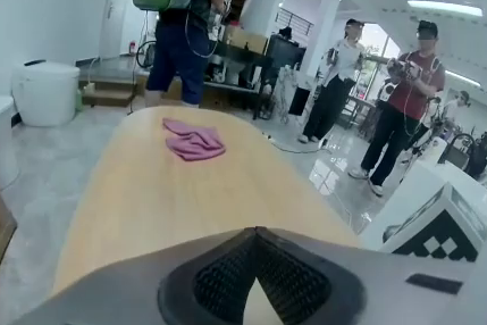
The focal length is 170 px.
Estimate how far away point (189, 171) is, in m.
0.359
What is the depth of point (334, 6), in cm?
227.7
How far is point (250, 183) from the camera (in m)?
0.379
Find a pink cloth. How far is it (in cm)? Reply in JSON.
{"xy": [196, 143], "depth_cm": 43.8}
